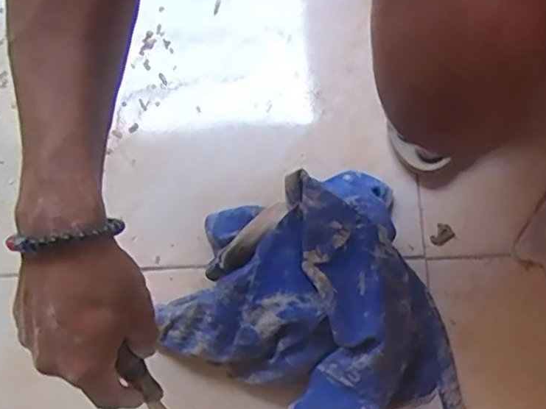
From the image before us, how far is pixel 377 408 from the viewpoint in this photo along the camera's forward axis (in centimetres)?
50.1

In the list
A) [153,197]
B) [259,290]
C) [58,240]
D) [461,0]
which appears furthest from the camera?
[153,197]

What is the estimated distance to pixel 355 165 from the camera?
612 mm

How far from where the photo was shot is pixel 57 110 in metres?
0.34

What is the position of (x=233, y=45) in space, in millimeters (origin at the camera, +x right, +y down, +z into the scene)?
(-42, -170, 658)

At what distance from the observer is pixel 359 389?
49.4 cm

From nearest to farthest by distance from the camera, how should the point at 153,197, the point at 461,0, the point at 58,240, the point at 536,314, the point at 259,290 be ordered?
the point at 461,0 → the point at 58,240 → the point at 259,290 → the point at 536,314 → the point at 153,197

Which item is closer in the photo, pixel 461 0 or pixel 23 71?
pixel 461 0

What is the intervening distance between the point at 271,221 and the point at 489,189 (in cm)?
22.2

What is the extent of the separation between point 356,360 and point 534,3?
1.073ft

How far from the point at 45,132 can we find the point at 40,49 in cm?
4.7

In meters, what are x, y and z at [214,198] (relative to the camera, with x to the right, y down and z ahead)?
(-0.060, -0.005, 0.609)

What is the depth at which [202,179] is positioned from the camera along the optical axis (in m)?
0.62

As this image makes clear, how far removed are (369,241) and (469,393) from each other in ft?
0.59

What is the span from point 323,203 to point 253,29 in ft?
0.84

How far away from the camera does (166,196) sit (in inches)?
24.14

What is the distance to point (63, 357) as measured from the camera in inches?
13.56

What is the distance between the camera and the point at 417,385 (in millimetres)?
534

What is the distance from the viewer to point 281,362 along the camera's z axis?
508 mm

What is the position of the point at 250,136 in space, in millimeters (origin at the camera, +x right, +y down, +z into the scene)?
(-22, -70, 626)

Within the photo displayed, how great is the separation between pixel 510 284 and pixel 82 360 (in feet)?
1.34

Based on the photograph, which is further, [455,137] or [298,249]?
[298,249]

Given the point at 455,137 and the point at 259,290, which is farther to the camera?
the point at 259,290
